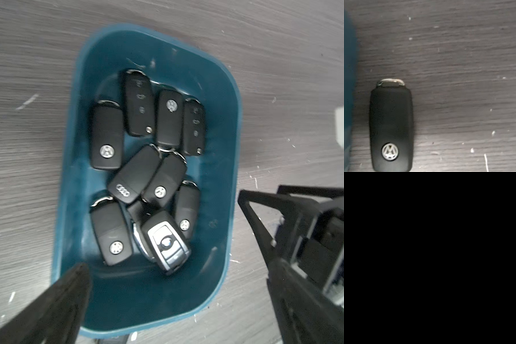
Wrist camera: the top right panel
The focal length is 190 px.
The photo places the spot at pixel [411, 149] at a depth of 13.9 cm.
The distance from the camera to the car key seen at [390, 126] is 13.5 cm.
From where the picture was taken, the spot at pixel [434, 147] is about 15.2 cm away.
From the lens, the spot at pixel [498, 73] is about 15.2 cm away.
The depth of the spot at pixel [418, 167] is 15.1 cm.
